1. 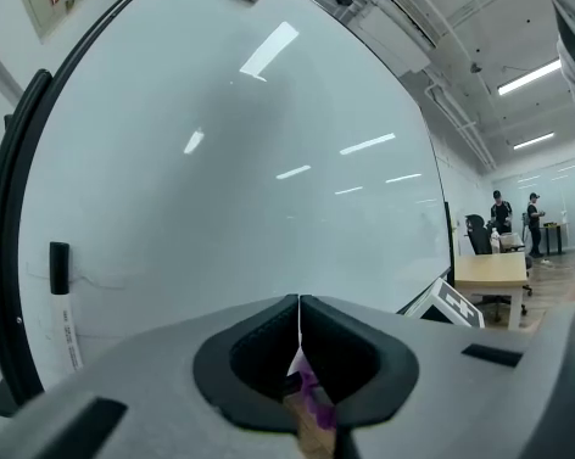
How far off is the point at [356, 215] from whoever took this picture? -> 29.4 centimeters
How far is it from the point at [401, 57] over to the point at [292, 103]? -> 229.3 centimeters
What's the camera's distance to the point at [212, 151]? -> 17.0 centimeters
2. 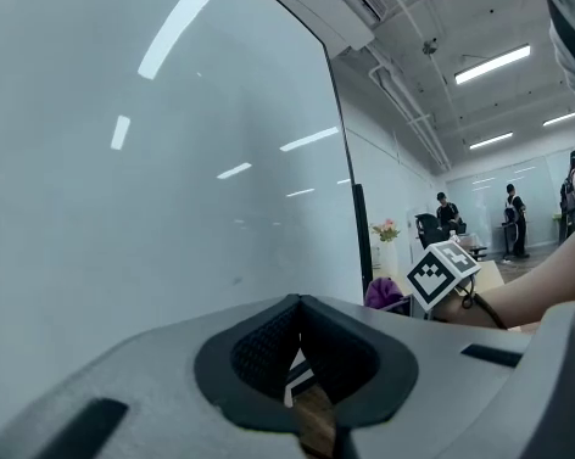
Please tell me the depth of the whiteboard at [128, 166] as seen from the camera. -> 12.7 centimeters
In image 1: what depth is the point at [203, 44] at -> 15.6 centimeters
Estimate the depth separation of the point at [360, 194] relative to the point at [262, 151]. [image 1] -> 10.3 centimeters
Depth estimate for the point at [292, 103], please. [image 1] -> 23.3 centimeters
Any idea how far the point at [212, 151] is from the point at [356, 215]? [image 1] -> 23.5 centimeters
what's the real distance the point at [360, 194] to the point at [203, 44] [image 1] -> 33.3 centimeters
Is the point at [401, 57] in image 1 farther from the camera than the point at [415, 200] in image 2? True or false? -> false
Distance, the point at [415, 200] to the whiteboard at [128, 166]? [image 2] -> 359.6 centimeters
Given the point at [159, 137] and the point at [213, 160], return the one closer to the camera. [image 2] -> the point at [159, 137]
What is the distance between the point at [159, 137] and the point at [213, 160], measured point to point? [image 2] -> 6.2 centimeters
